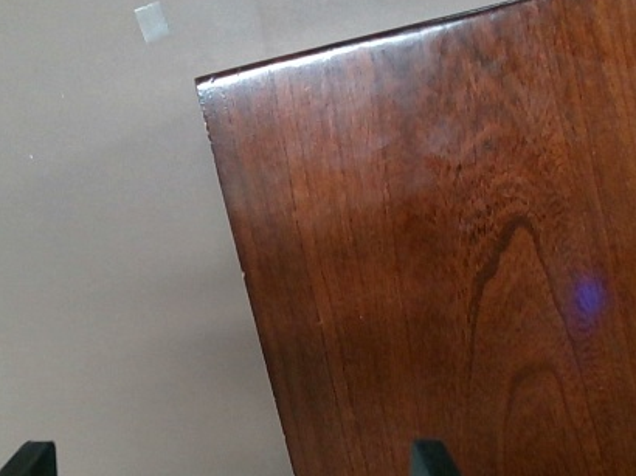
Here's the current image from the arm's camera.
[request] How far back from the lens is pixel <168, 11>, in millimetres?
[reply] 510 mm
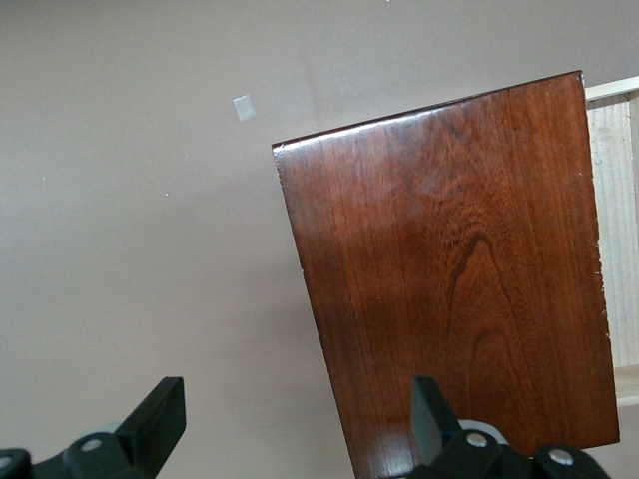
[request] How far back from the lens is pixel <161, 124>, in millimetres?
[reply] 532 mm
